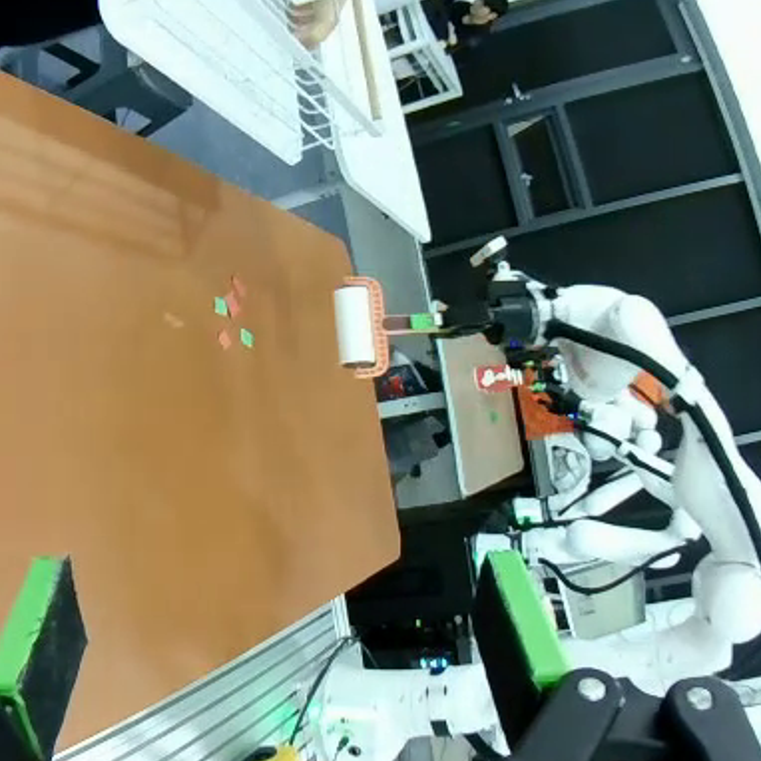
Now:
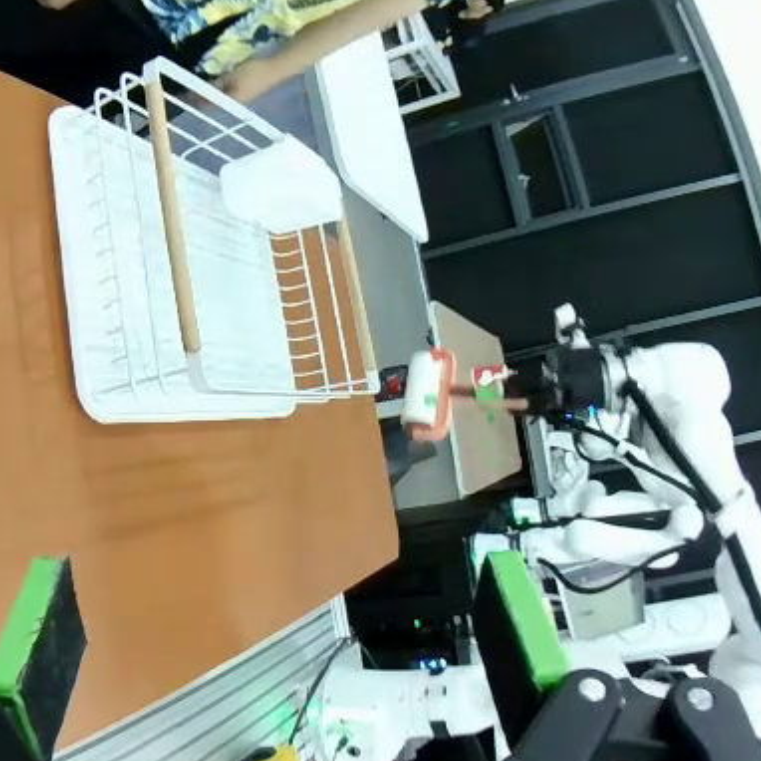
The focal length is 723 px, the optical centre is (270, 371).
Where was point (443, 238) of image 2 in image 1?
[445, 237]
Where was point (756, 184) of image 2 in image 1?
[756, 180]
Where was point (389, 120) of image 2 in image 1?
[391, 119]
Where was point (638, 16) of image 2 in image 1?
[641, 16]
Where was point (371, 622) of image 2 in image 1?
[372, 622]
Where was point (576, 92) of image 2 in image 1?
[578, 92]
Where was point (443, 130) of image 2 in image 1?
[444, 129]
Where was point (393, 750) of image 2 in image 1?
[394, 749]
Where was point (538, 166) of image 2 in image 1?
[541, 165]
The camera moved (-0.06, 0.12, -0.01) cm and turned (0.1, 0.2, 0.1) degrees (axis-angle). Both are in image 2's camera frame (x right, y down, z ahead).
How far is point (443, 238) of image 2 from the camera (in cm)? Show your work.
Match in image 1: (445, 237)
Lens distortion: small
Without the rotation = (445, 237) rotated by (-0.1, -0.2, -0.1) degrees = (442, 238)
Disparity in x = 442 - 443 = -1 px, too small to triangulate
Estimated depth ≈ 411.2 cm
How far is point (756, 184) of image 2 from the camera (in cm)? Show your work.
Match in image 1: (756, 180)
Lens distortion: too large to triangulate
Estimated depth ≈ 320.8 cm
